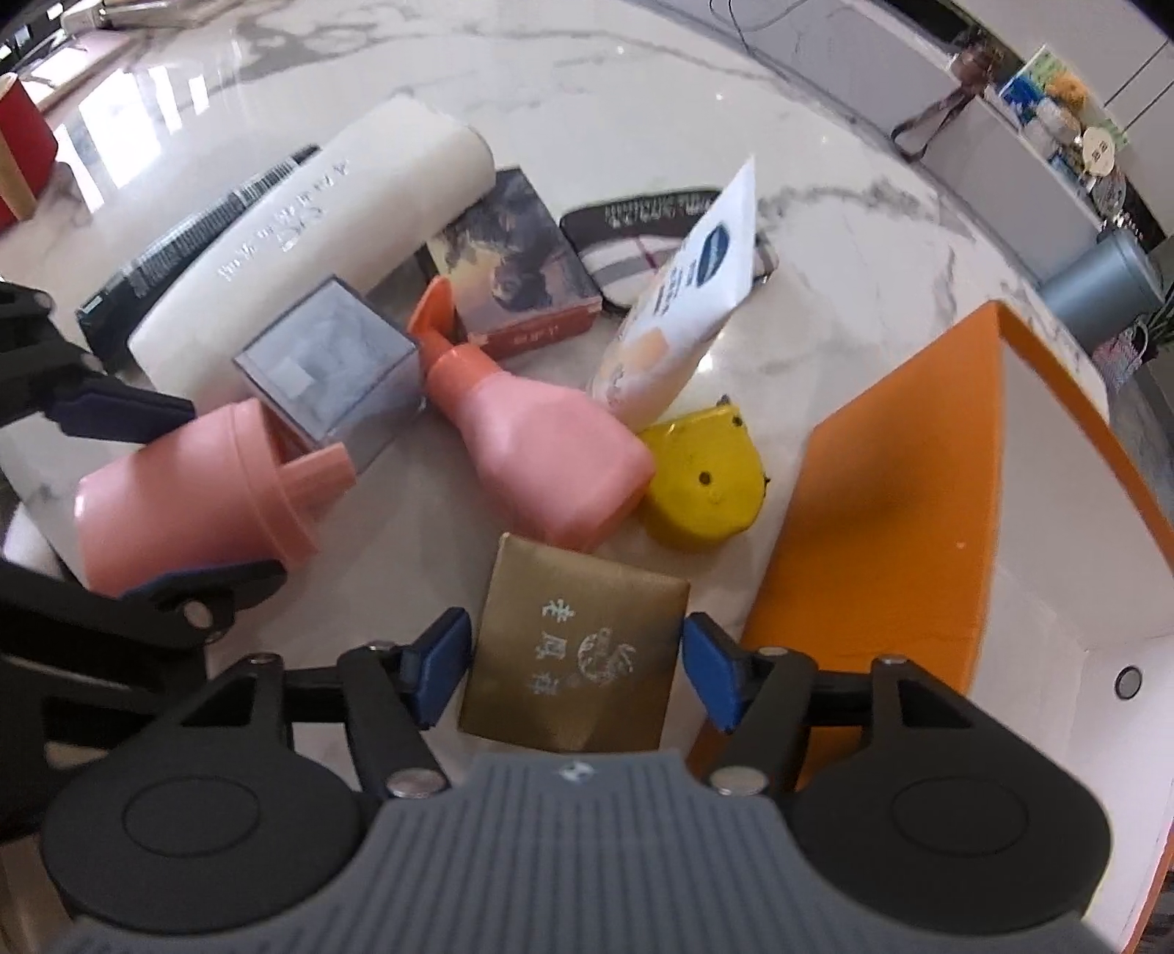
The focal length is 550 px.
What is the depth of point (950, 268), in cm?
32.4
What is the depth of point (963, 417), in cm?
13.0
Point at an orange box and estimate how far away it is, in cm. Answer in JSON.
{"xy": [903, 529], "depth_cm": 13.8}
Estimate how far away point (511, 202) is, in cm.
21.3
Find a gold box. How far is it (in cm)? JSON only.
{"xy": [580, 654], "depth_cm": 13.2}
